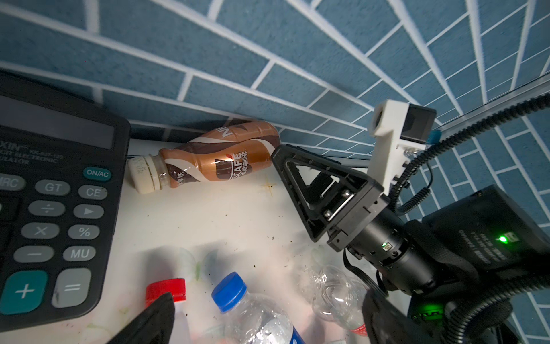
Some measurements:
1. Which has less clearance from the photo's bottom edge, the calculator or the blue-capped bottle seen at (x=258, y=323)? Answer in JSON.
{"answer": "the blue-capped bottle"}
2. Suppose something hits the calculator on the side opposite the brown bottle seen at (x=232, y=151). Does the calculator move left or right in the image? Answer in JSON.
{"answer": "right"}
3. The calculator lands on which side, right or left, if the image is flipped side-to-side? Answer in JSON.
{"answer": "right"}
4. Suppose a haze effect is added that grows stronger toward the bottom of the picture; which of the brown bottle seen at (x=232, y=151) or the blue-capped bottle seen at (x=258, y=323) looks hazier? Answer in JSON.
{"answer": "the blue-capped bottle"}
